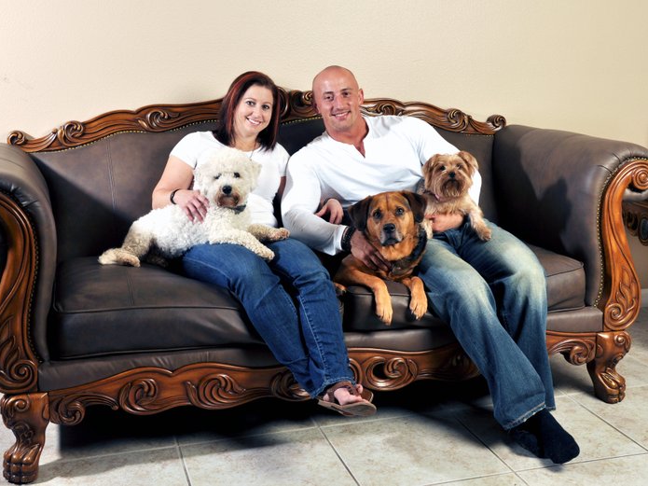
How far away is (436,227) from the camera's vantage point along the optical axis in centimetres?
258

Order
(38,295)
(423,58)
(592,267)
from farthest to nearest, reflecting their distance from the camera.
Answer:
(423,58) > (592,267) > (38,295)

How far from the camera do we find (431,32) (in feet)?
10.4

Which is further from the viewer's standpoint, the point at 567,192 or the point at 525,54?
the point at 525,54

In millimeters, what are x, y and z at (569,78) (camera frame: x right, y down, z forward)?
(1139, -763, 3374)

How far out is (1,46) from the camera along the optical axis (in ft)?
8.94

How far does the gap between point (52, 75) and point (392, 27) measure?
1427 millimetres

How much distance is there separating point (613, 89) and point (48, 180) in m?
2.57

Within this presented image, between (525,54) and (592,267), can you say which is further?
(525,54)

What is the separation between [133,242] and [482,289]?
3.83 ft

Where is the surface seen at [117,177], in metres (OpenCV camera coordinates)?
(-0.79, -0.25, 2.75)

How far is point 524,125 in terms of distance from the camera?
3278 mm

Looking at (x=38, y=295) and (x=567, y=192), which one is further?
(x=567, y=192)

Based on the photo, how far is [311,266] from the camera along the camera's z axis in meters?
2.21

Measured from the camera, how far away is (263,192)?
266 cm

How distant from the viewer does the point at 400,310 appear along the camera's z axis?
7.48ft

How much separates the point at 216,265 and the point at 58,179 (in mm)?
885

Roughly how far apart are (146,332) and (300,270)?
1.62 ft

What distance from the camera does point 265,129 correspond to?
269 centimetres

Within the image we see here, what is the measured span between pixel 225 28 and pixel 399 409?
166cm

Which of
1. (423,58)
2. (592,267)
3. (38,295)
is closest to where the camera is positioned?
(38,295)

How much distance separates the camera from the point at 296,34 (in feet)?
9.93

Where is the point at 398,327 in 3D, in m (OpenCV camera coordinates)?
(0.24, 0.27, 2.32)
